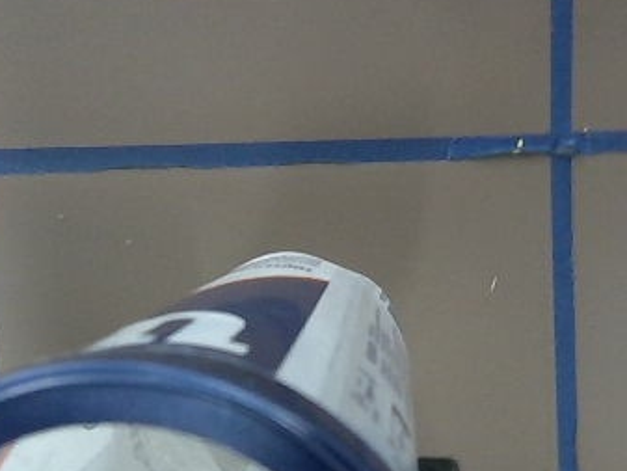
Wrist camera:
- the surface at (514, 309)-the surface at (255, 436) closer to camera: surface at (255, 436)
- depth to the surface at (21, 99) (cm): 34
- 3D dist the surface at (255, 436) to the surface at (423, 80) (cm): 26
